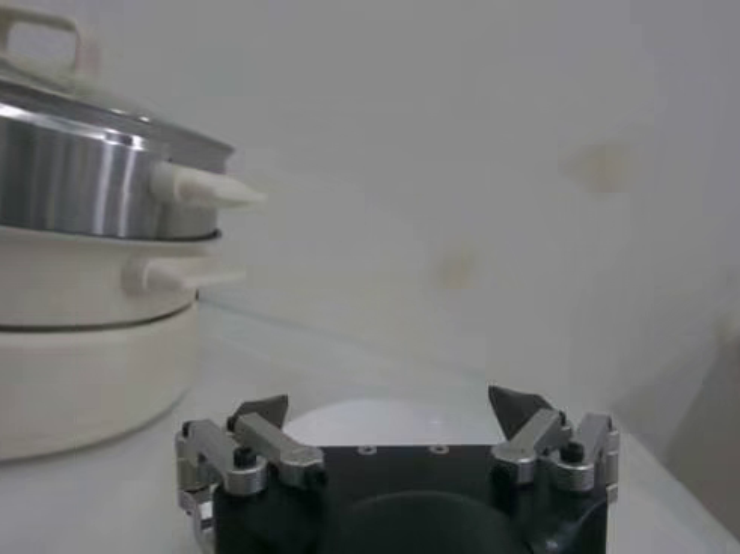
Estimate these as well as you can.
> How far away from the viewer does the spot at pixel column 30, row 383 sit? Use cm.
28.4 centimetres.
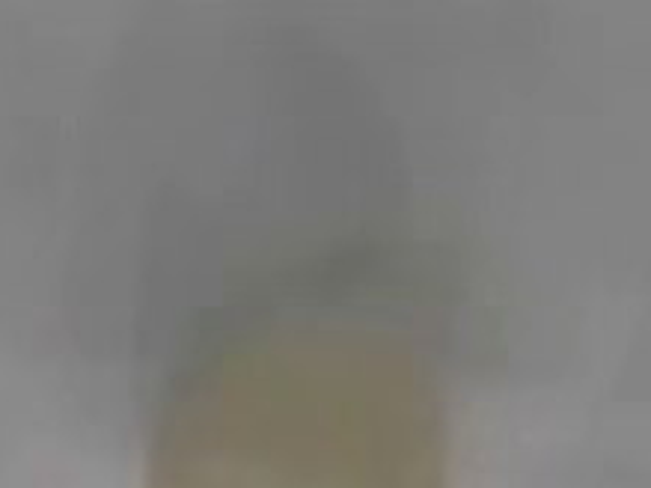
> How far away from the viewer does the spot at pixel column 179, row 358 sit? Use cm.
25.8 centimetres.
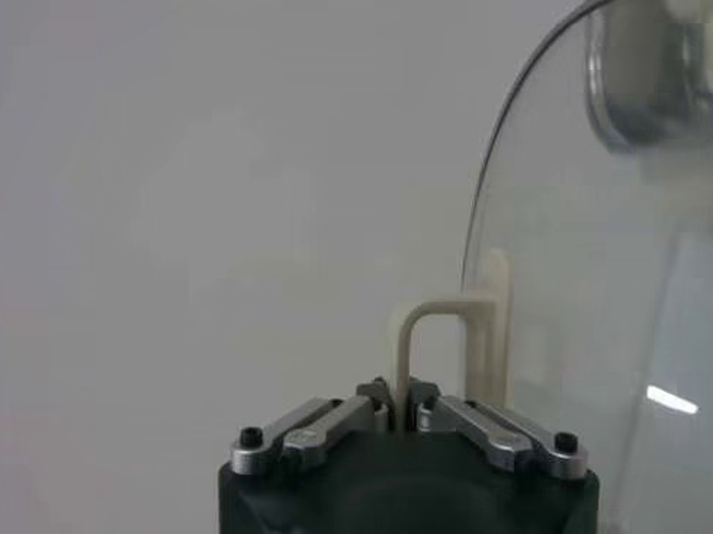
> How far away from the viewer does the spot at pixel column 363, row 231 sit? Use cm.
62.2 centimetres.
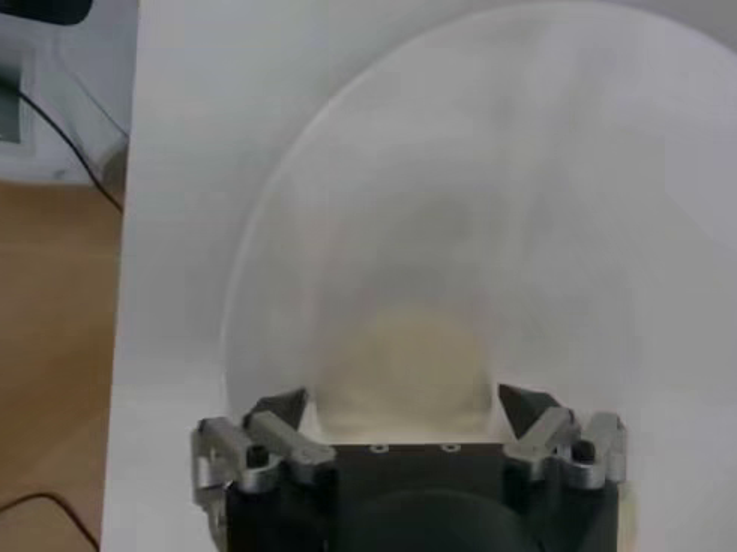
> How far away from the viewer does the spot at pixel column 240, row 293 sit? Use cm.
21.3 centimetres.
